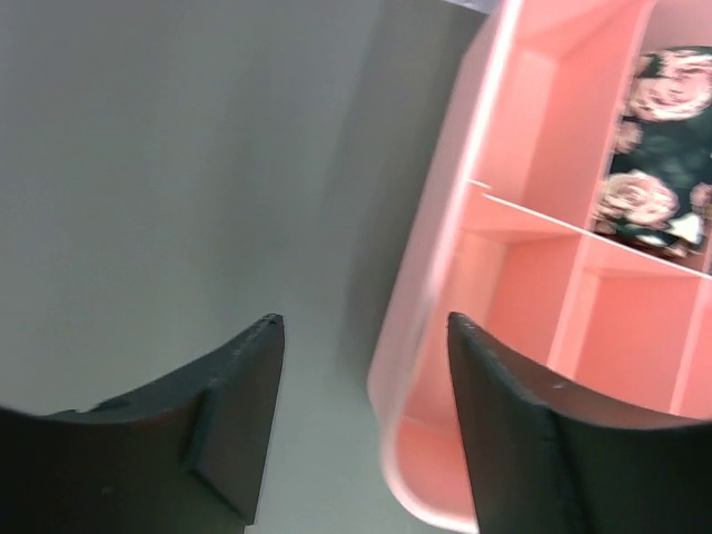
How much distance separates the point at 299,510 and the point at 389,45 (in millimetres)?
251

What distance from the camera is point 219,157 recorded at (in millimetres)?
219

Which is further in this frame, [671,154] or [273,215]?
[273,215]

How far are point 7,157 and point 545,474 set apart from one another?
0.255m

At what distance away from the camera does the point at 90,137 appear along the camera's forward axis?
21.0 centimetres

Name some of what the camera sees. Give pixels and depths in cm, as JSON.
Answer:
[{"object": "pink tray", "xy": [506, 278], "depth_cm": 22.9}]

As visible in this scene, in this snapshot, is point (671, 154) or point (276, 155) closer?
point (671, 154)

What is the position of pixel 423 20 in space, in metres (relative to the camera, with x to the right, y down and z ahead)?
(0.034, -0.137, 0.238)

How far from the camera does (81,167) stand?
0.209 metres

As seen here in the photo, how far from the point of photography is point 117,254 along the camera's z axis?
21.1 cm

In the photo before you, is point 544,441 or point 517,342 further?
point 517,342

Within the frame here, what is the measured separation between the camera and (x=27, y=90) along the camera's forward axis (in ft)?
0.676

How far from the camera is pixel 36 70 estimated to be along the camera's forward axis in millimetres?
207

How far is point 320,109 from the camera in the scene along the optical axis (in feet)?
0.749

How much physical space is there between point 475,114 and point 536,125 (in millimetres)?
106

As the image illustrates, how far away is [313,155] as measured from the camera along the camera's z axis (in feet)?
0.745

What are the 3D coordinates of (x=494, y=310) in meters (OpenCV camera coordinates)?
(0.071, 0.023, 0.233)

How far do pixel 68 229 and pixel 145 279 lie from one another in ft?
0.141
